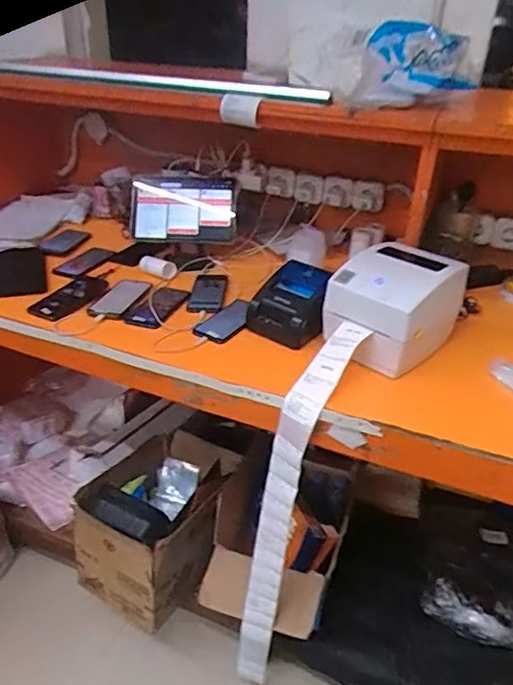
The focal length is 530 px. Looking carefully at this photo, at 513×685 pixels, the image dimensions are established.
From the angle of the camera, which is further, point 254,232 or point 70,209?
point 70,209

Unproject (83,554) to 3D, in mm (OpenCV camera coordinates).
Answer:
(-401, 491, 1238)

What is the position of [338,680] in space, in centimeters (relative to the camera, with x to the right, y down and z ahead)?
(19.2, 79.1, 125.1)

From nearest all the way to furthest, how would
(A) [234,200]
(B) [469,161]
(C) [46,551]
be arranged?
(B) [469,161] → (A) [234,200] → (C) [46,551]

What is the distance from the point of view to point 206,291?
1.21 metres

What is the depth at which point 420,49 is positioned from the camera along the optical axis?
0.89 metres

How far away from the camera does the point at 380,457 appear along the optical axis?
84.5cm

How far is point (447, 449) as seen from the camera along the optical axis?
0.79m

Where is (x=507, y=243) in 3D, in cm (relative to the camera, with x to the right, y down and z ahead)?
(63.7, -25.0, 135.4)

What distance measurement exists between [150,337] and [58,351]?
21.0 centimetres

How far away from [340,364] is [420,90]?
519 mm

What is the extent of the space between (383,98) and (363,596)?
1.17 meters

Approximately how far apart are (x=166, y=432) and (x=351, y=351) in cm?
78.2

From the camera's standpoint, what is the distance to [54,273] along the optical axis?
126.8 cm

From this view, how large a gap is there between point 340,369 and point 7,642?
1149mm

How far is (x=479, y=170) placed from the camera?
1.21 meters

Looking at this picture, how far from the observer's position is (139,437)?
1.45 m

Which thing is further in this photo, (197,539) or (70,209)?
(70,209)

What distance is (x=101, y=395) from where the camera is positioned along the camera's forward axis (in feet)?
6.27

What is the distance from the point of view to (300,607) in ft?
3.61

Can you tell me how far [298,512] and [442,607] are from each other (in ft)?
1.30

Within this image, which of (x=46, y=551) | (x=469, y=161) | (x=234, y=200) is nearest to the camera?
(x=469, y=161)

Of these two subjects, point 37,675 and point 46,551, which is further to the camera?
point 46,551
